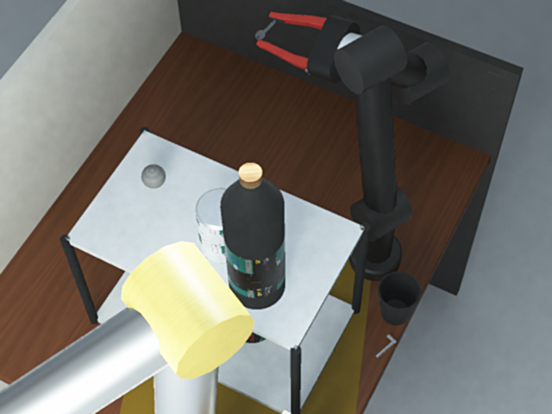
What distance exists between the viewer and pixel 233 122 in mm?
2169

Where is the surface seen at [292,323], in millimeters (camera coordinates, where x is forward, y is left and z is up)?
(1599, -25, -177)

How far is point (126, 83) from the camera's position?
2.154m

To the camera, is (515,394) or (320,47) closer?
(320,47)

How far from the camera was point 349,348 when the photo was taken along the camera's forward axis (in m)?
1.897

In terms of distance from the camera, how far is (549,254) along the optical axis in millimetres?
2687

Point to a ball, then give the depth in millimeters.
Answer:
(153, 176), 1700 millimeters

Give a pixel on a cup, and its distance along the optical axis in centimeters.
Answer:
(398, 297), 193.7 centimeters

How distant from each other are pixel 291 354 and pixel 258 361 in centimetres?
30.7

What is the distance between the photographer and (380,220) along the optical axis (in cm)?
180.9

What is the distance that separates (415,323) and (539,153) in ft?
2.050

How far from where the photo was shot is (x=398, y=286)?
191.2cm

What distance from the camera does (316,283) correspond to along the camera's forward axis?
1635 mm

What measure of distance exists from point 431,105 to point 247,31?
0.414 meters

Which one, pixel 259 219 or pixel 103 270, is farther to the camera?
pixel 103 270

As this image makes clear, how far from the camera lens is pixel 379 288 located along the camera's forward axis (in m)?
1.865

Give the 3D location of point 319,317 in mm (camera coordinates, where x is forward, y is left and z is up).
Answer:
(1918, -79, -201)

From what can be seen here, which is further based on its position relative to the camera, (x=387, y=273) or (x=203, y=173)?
(x=387, y=273)

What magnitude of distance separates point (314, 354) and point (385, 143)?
426 mm
